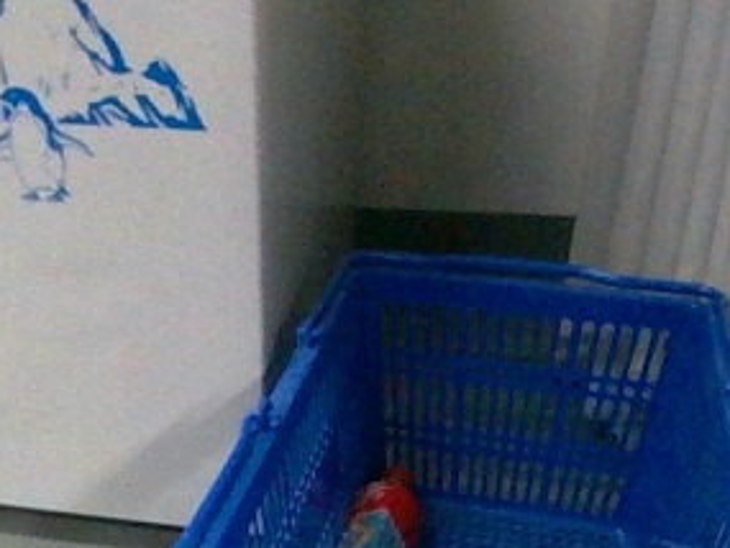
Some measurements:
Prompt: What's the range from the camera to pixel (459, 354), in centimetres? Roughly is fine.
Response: Looks like 91 cm.

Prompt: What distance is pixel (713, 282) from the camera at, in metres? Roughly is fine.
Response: Pixel (713, 282) sits about 0.84 m away.

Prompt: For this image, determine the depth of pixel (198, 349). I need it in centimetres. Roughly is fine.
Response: Approximately 76 cm.

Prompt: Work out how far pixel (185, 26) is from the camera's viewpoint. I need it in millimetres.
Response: The camera is 657 mm from pixel (185, 26).

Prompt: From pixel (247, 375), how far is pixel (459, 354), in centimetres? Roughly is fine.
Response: Approximately 23 cm.

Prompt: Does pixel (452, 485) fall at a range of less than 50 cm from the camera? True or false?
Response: false

